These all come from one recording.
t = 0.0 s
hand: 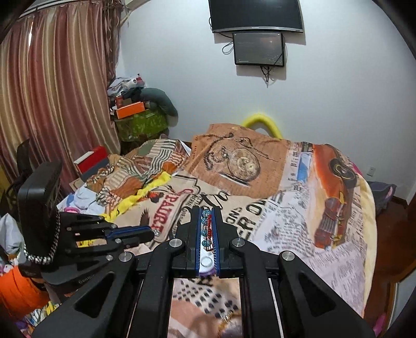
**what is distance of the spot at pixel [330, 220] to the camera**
33.2 cm

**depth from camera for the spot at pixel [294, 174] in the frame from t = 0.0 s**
56.8 cm

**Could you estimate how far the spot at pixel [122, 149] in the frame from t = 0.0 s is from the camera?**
174.5 cm

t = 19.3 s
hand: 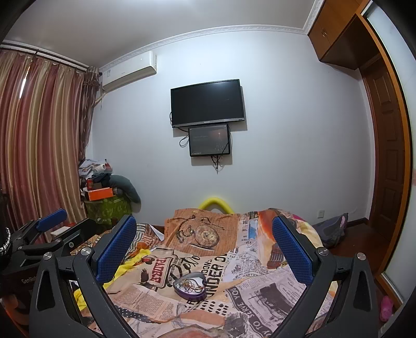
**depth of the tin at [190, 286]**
37.7 cm

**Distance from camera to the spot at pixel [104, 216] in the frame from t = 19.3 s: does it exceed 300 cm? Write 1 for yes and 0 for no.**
0

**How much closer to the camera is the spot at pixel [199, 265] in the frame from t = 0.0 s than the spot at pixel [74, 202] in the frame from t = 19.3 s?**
131.5 cm

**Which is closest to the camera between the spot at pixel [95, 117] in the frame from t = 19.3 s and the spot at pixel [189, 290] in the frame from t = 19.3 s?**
The spot at pixel [189, 290] in the frame from t = 19.3 s

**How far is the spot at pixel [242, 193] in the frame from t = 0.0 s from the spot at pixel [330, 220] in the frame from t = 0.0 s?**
30.9 cm

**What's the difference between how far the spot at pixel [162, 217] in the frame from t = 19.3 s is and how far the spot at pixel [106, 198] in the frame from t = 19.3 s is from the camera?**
36.0 cm

